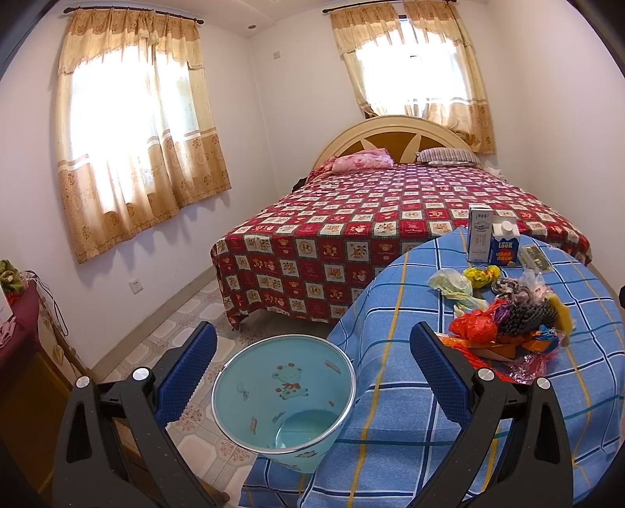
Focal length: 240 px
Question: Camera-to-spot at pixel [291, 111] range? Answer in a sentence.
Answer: The camera is 259.2 centimetres from the spot at pixel [291, 111].

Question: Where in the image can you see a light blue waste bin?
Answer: [287, 395]

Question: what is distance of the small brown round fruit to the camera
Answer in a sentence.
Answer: I can't tell, because I don't see any small brown round fruit.

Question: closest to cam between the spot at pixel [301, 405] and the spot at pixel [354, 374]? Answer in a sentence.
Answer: The nearer one is the spot at pixel [354, 374].

